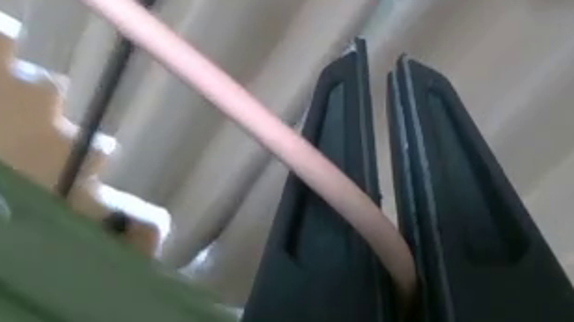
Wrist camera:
Query: Is the point at (60,162) less than 1.6 ft away from where the picture was taken? (yes/no)
Result: No.
Query: Which is further into the scene, the point at (569,149) or the point at (125,97)?
Result: The point at (125,97).
Query: Does the point at (10,114) lie farther from the camera than the point at (401,41)? (yes/no)
Result: Yes.
Query: Checking: how far is the point at (401,41) from the point at (10,114)? A rough figure will do.
Result: 3 ft.
Query: How far is the point at (112,181) from me, looking through this camera? A rough figure will do.
Result: 4 ft.
Query: I need the actual distance from the point at (8,6) to the point at (60,162), not the on-screen one. A rough figure will do.
Result: 1 ft.
